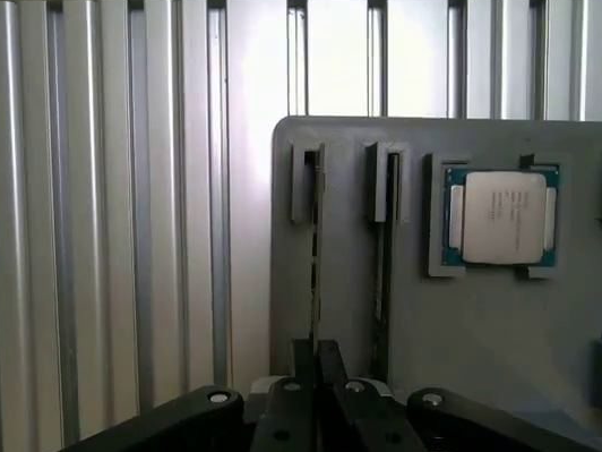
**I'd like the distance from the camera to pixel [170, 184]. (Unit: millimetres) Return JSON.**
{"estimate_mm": 220}

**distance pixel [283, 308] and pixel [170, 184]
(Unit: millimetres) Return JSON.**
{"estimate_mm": 84}

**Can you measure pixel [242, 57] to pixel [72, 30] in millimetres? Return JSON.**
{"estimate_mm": 85}

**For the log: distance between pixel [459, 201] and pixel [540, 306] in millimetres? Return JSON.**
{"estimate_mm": 71}

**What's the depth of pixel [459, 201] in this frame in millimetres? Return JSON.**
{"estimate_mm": 208}

